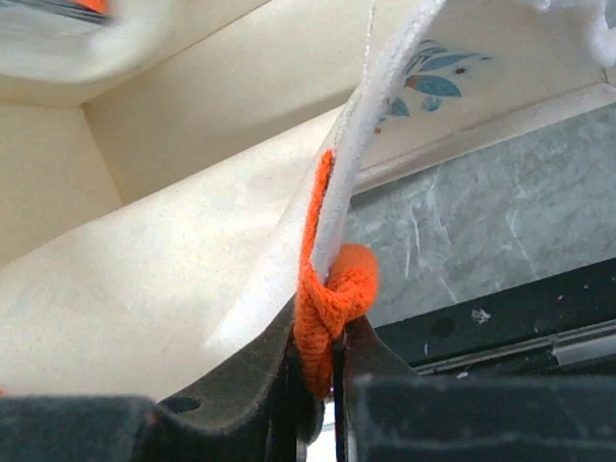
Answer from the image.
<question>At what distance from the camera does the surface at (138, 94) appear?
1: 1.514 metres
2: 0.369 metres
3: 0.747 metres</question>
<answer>2</answer>
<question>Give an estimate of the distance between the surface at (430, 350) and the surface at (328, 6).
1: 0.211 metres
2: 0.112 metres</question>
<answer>1</answer>
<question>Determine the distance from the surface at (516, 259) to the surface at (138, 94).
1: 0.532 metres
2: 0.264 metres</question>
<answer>2</answer>
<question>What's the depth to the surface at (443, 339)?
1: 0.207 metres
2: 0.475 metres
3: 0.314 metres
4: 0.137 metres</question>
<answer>3</answer>
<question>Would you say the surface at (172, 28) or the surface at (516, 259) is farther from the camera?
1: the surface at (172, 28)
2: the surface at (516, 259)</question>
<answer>1</answer>
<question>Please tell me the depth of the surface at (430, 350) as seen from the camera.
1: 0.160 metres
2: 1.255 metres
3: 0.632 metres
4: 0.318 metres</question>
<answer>4</answer>
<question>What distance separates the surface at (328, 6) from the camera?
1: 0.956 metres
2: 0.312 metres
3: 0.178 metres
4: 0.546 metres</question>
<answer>2</answer>
